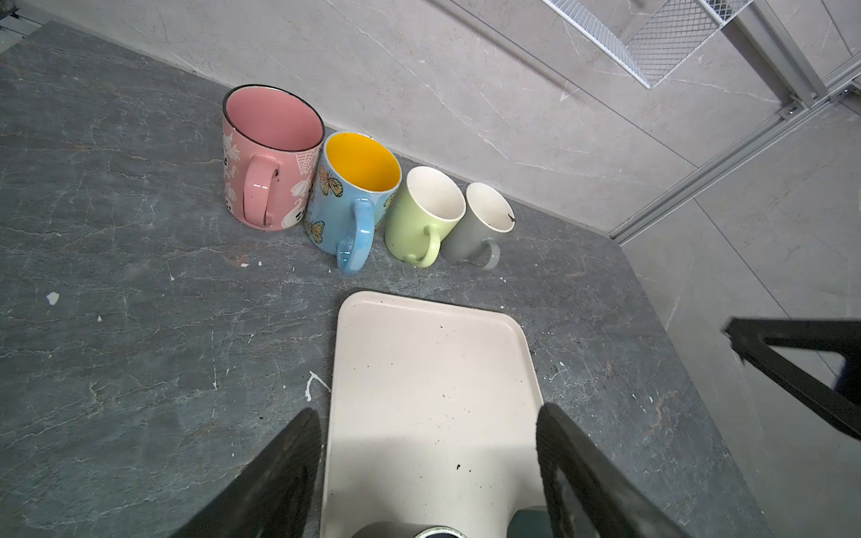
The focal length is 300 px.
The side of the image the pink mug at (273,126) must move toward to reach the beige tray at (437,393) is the right.
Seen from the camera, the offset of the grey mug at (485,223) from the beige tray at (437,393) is 7 centimeters to the right, 19 centimeters up and 8 centimeters forward.
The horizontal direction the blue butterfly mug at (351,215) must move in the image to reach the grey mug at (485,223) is right.
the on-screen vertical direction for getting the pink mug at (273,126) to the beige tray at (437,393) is down
